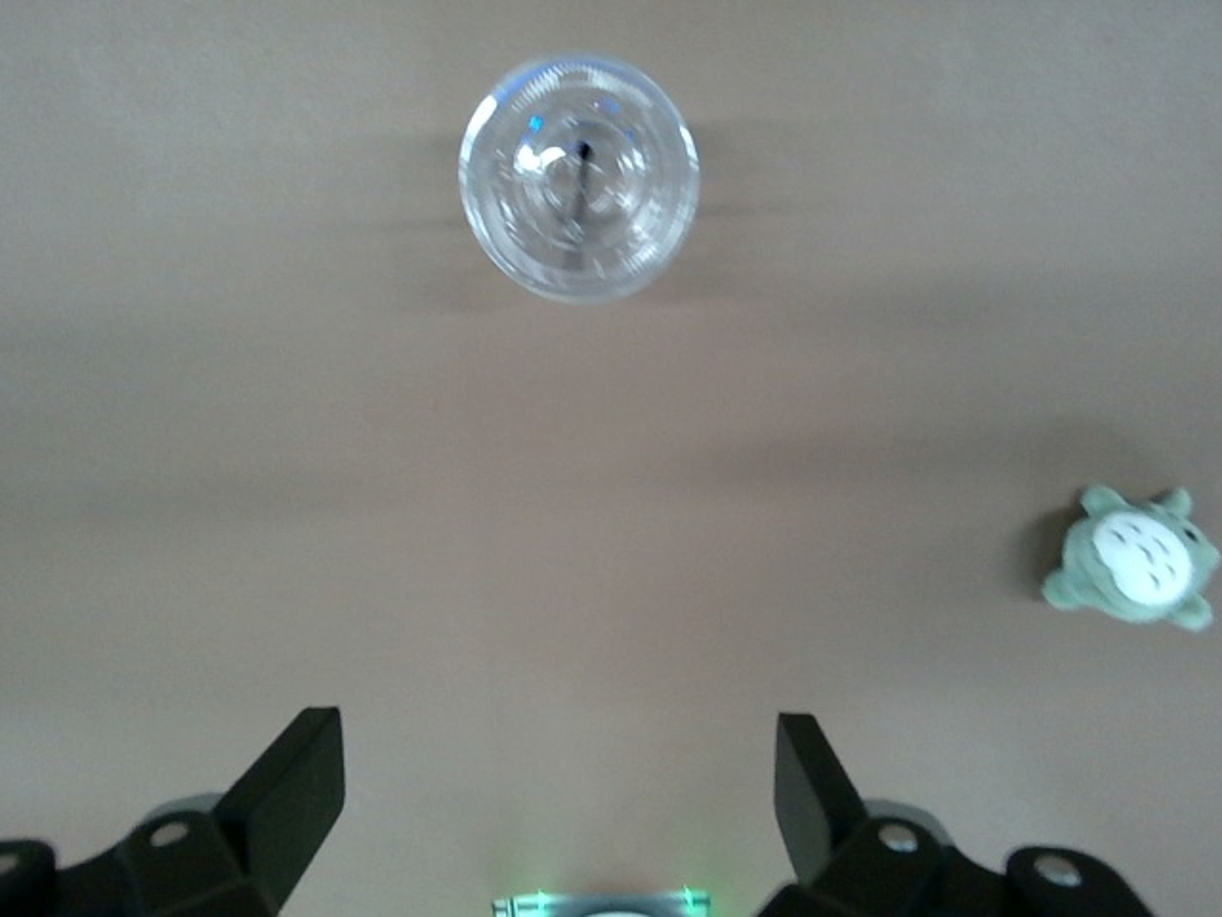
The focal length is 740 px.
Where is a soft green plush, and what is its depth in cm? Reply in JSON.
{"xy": [1138, 564], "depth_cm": 47.4}
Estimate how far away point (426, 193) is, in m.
0.441
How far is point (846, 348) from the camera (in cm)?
48.2
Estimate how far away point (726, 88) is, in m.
0.425
